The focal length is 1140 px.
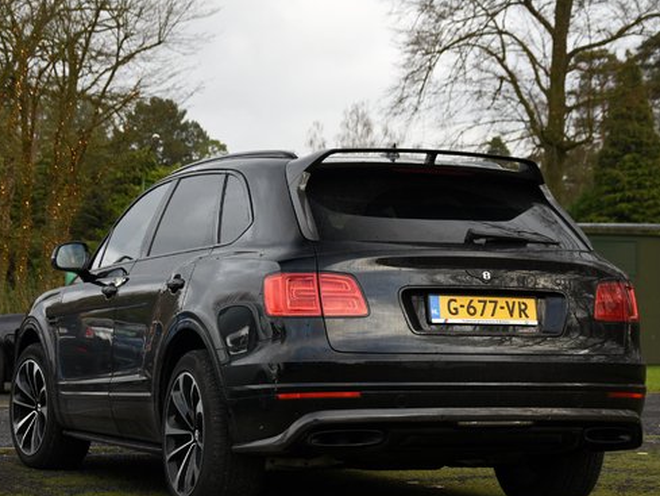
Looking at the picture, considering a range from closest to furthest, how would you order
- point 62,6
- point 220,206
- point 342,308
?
point 342,308 < point 220,206 < point 62,6

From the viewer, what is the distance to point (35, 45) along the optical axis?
2881 cm

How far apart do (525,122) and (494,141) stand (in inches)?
35.9

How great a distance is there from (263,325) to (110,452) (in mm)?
4083

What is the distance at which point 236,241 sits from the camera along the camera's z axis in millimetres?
5361

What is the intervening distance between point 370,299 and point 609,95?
24930mm

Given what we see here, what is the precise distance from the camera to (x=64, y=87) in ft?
95.0

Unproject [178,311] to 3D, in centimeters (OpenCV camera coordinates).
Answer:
(-72, 30, 545)

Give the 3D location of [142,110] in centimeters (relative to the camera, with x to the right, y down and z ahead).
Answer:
(-486, -357, 2964)

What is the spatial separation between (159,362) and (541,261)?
1.93 m

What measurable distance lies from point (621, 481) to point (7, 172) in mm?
31080

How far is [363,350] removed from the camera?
4.69 meters

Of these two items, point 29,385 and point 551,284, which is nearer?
point 551,284

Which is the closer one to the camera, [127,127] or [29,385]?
[29,385]

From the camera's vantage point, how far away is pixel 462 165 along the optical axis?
5.42 meters

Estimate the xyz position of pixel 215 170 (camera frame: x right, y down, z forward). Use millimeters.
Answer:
(-609, -408, 6062)

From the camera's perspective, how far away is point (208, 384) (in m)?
5.06

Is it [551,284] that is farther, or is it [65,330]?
[65,330]

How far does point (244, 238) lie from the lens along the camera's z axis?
5.30 metres

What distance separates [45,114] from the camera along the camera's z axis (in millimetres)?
30029

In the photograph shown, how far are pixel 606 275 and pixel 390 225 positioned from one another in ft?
3.43

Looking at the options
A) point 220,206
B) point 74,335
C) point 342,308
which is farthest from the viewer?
point 74,335

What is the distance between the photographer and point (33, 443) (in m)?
7.30
